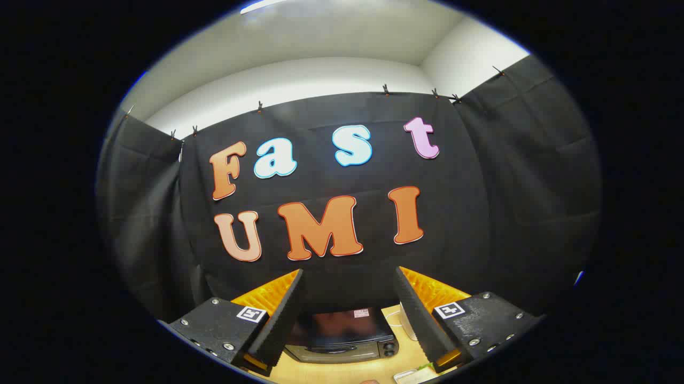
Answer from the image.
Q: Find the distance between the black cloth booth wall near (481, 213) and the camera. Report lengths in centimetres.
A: Approximately 77.7 cm.
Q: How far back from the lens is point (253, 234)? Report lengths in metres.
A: Estimated at 0.706 m.
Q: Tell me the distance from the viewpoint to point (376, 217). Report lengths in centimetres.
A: About 74.8 cm.
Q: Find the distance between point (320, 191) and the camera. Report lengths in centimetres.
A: The depth is 75.2 cm.
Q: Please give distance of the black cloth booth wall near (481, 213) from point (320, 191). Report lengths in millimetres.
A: Estimated: 883 mm.
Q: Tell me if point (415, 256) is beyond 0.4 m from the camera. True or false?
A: True
